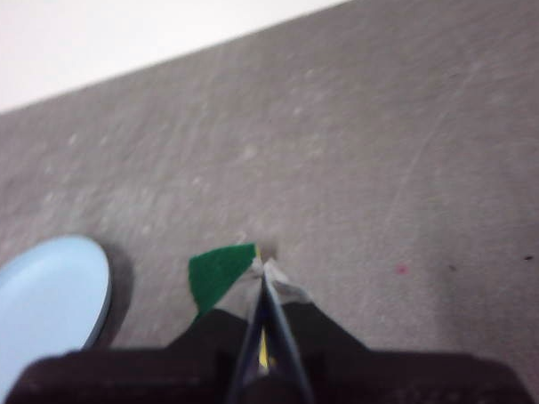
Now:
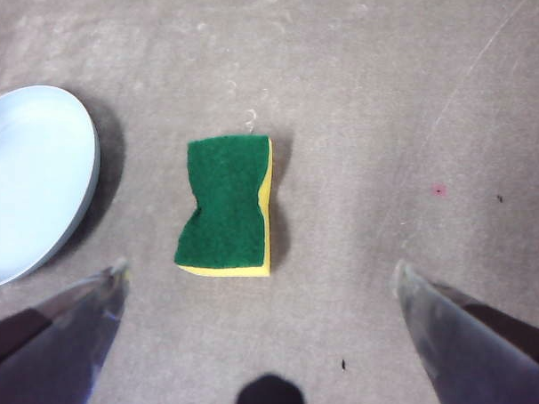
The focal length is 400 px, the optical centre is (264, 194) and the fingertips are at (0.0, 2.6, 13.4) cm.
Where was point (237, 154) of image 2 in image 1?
[230, 260]
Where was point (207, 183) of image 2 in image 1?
[206, 288]
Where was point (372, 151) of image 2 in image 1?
[342, 248]
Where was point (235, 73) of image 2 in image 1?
[225, 208]
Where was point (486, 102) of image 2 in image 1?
[423, 200]
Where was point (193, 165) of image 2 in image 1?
[193, 276]
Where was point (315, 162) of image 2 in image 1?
[297, 263]
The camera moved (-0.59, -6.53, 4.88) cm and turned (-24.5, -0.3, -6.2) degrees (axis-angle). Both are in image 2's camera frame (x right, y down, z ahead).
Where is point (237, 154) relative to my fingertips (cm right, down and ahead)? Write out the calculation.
Match in image 1: (230, 260)
Lens distortion: small
Without the rotation = (230, 260) rotated by (24.5, 0.3, 6.2) degrees = (234, 82)
Disparity in y = 82 - 154 = -72 px
Pixels from centre = 82 - 194 = -112 px
Depth = (focal length * move down - pixels from centre * move ahead) / disparity = (400 * (-6.53) - (-112) * 4.88) / (-72) = (-2612 - (-546.56)) / (-72) = -2065.44 / (-72) = 28.7 cm
Right of the camera = (x - centre x) * depth / focal length = (237 - 264) * 28.7 / 400 = -1.9 cm
Down from the camera = (y - centre y) * depth / focal length = (154 - 194) * 28.7 / 400 = -2.9 cm
Offset = (right, down, depth) - fingertips = (-1.9, -2.9, 28.7) - (0.0, 2.6, 13.4) = (-1.9, -5.5, 15.3) cm
Between the fingers? no
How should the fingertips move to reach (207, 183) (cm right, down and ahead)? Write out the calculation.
Match in image 1: (206, 288)
Lens distortion: small
Without the rotation = (206, 288) rotated by (24.5, 0.3, 6.2) degrees = (208, 108)
Disparity in y = 108 - 183 = -75 px
Pixels from centre = 108 - 194 = -86 px
Depth = (focal length * move down - pixels from centre * move ahead) / disparity = (400 * (-6.53) - (-86) * 4.88) / (-75) = (-2612 - (-419.68)) / (-75) = -2192.32 / (-75) = 29.2 cm
Right of the camera = (x - centre x) * depth / focal length = (207 - 264) * 29.2 / 400 = -4.2 cm
Down from the camera = (y - centre y) * depth / focal length = (183 - 194) * 29.2 / 400 = -0.8 cm
Offset = (right, down, depth) - fingertips = (-4.2, -0.8, 29.2) - (0.0, 2.6, 13.4) = (-4.2, -3.4, 15.8) cm
Between the fingers? no
